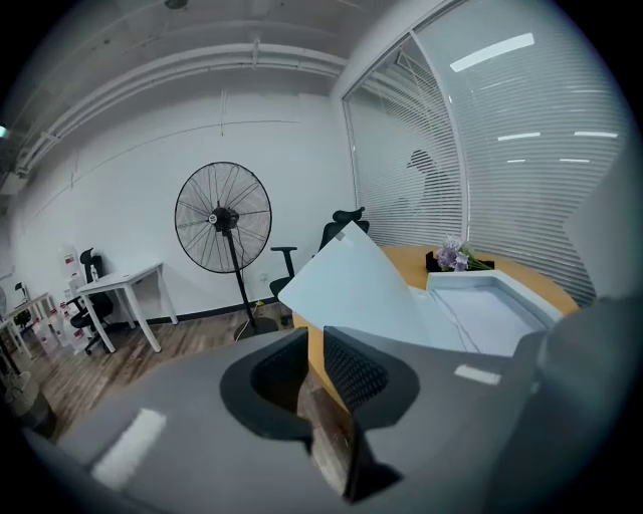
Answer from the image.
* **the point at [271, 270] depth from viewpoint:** 1.67 metres
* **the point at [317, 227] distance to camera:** 1.69 metres
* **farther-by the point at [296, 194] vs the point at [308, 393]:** 0.78 metres
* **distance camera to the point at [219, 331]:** 1.33 metres
